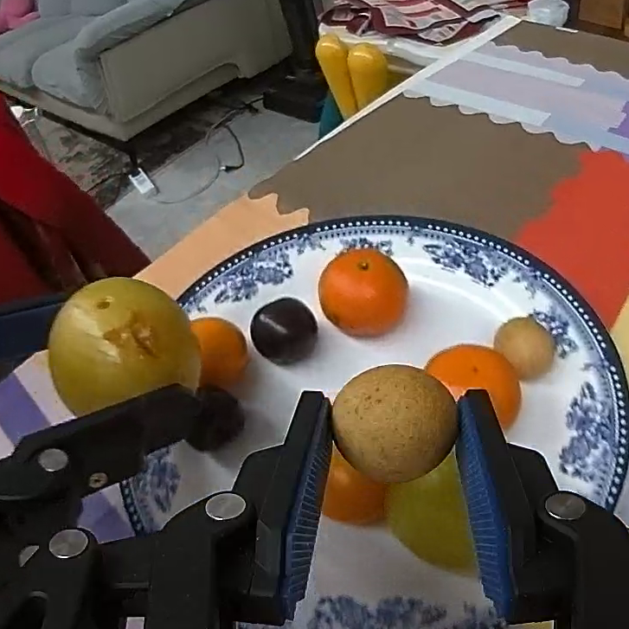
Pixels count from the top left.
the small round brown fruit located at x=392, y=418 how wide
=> 27 millimeters
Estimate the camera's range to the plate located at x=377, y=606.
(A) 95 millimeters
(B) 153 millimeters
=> B
